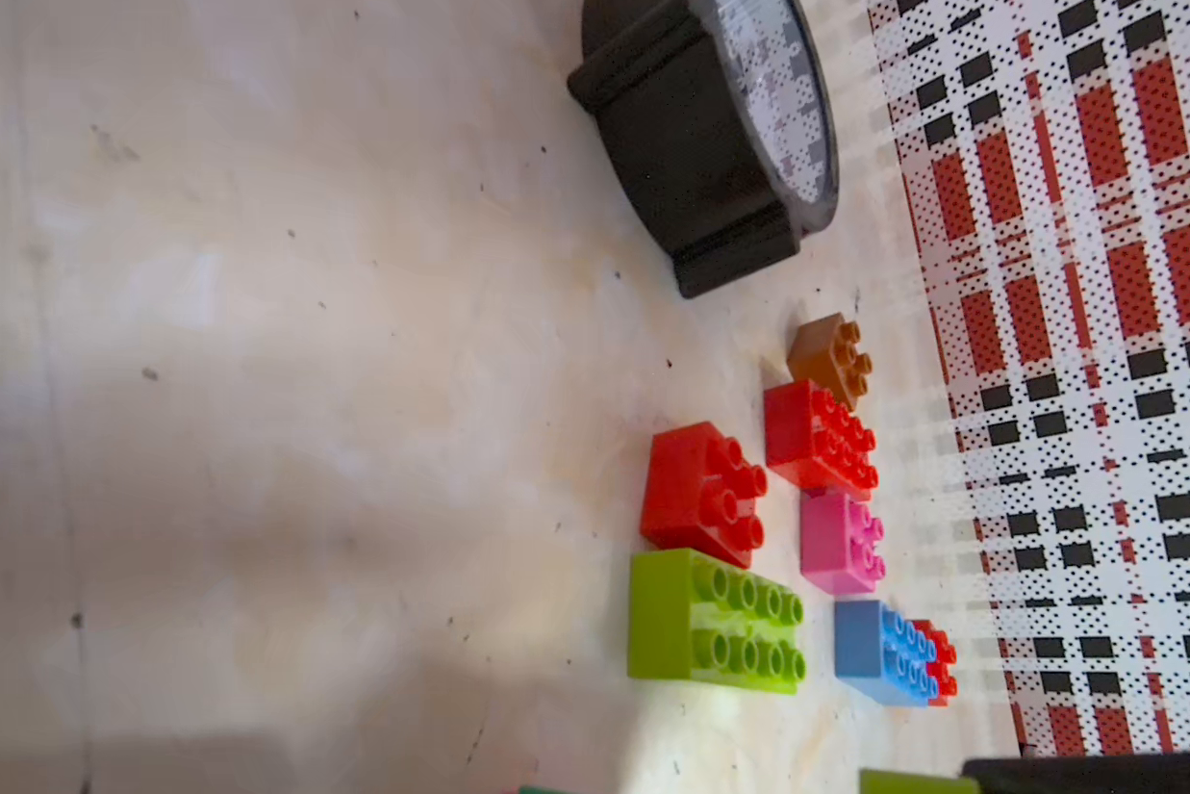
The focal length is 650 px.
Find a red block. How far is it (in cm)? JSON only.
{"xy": [705, 487], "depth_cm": 18.2}
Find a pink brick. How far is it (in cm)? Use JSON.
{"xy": [840, 531], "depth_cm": 26.3}
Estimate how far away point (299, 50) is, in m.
0.13
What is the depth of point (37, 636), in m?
0.08
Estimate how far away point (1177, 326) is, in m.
0.50
